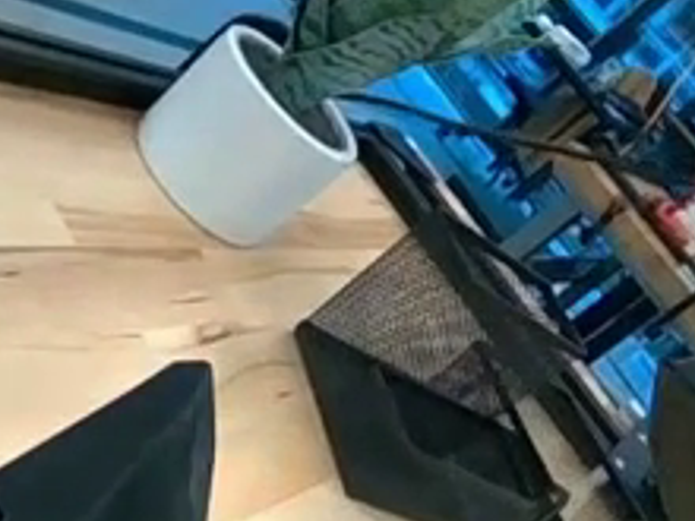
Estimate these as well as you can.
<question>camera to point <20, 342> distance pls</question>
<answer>It's 36.1 cm away.</answer>
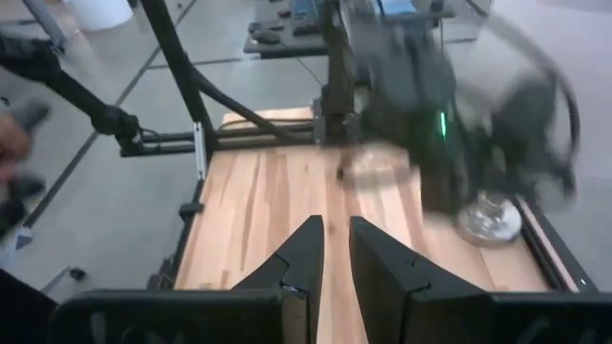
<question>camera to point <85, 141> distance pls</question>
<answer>It's 245.0 cm away.</answer>
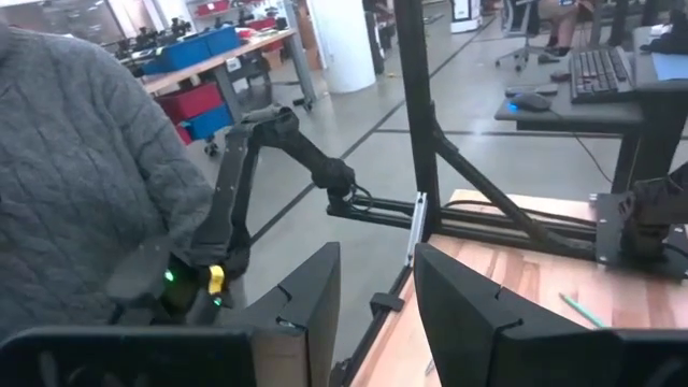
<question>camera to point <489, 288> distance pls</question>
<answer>It's 7.4 cm away.</answer>
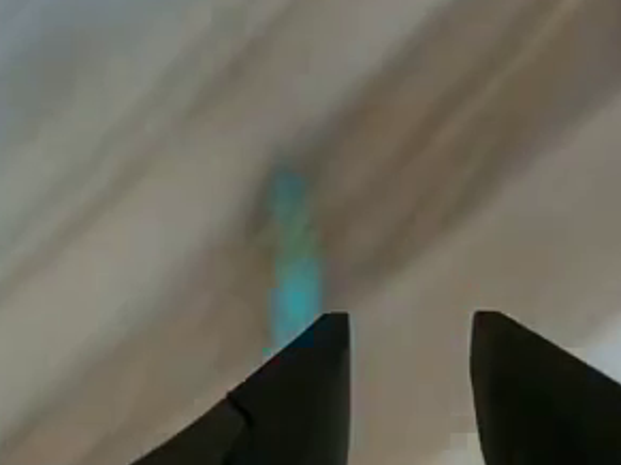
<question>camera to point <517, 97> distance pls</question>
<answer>It's 13.6 cm away.</answer>
